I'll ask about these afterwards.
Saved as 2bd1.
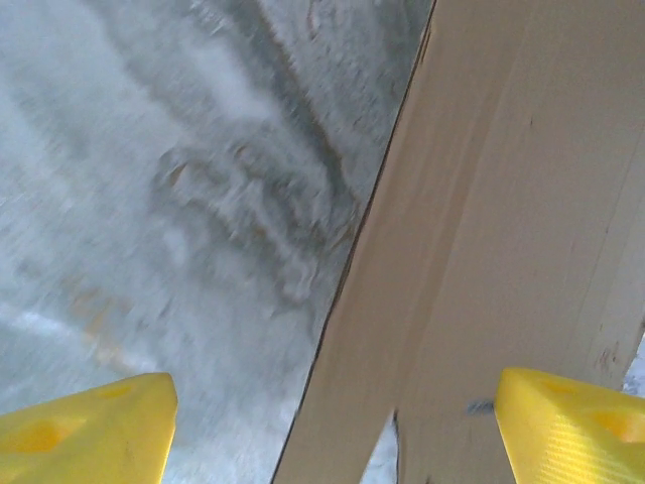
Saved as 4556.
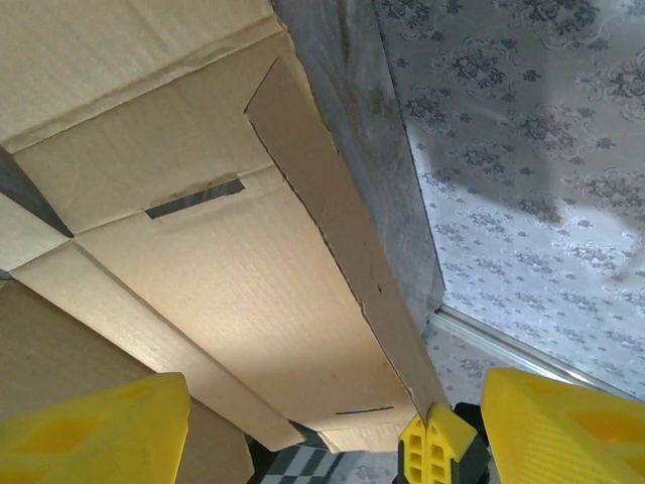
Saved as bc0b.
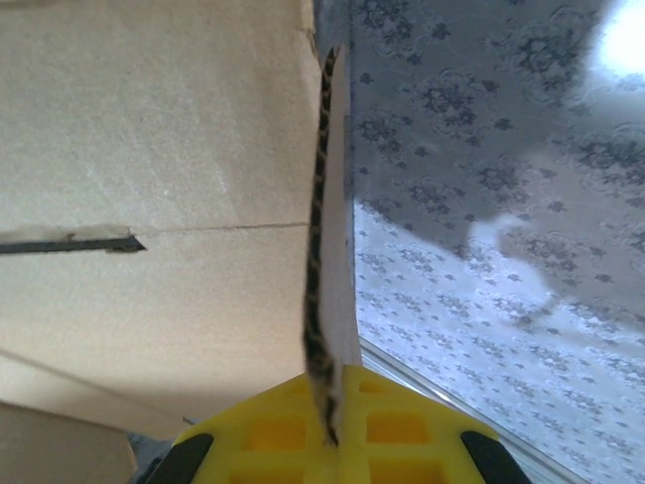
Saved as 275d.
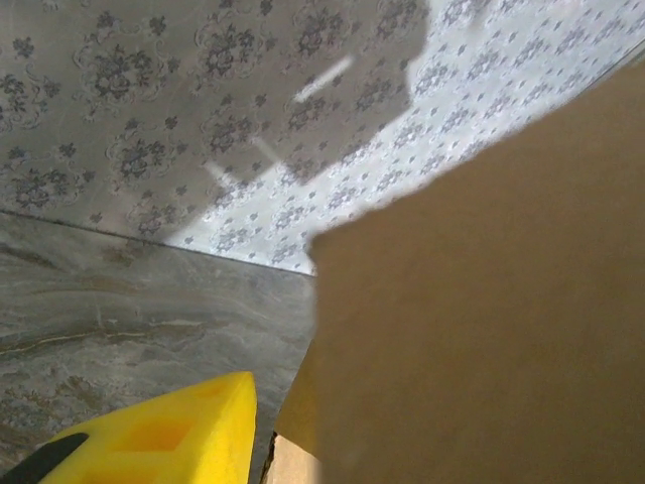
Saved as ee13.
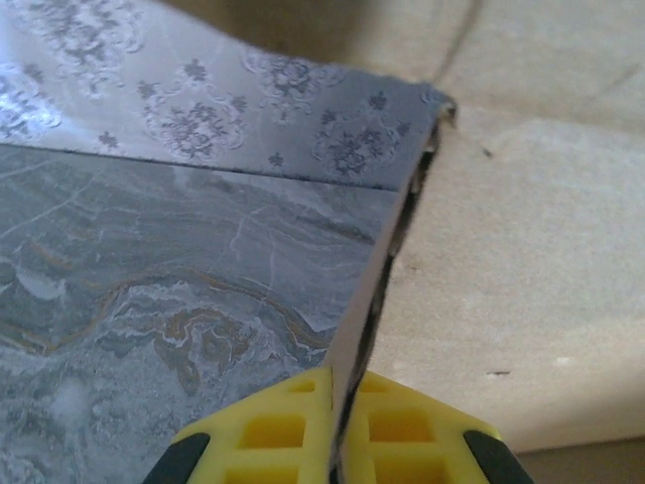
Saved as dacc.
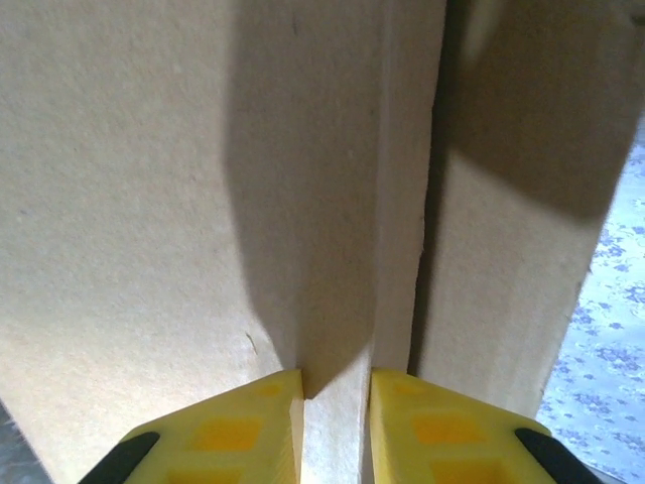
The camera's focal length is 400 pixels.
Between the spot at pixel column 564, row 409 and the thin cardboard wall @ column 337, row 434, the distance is 0.676 m.
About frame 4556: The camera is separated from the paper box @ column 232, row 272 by 0.237 m.
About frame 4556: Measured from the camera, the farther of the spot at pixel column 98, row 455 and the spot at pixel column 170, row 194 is the spot at pixel column 170, row 194.
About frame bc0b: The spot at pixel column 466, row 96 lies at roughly 0.317 m from the camera.
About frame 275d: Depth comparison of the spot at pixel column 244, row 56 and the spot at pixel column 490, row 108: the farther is the spot at pixel column 490, row 108.
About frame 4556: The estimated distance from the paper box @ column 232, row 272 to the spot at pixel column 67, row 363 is 0.144 m.
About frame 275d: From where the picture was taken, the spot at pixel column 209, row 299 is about 0.466 m away.
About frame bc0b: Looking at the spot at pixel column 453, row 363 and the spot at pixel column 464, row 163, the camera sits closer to the spot at pixel column 464, row 163.
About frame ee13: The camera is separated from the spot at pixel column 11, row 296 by 0.213 m.
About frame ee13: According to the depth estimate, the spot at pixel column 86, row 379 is 0.201 m from the camera.
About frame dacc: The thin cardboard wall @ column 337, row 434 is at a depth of 0.100 m.
